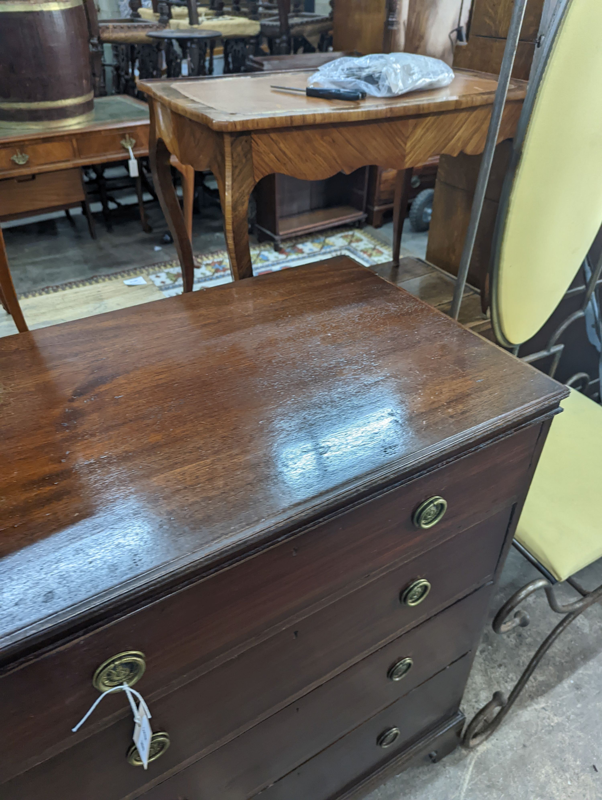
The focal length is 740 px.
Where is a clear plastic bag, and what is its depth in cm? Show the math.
Location: (384, 73)
Edges: (308, 78), (452, 72)
Apparent size = sqrt((452 - 308)^2 + (78 - 72)^2) = 144 px
True size ≈ 30.5 cm
Distance from the camera = focal length * true size / apparent size = 740 * 30.5 / 144 = 156.7 cm
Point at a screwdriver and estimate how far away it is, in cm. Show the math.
Location: (325, 93)
Edges: (269, 87), (364, 97)
Apparent size = sqrt((364 - 269)^2 + (97 - 87)^2) = 96 px
True size ≈ 19.0 cm
Distance from the camera = focal length * true size / apparent size = 740 * 19.0 / 96 = 146.5 cm
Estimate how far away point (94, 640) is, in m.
0.781
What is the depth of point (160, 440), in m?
0.904
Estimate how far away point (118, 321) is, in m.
1.099
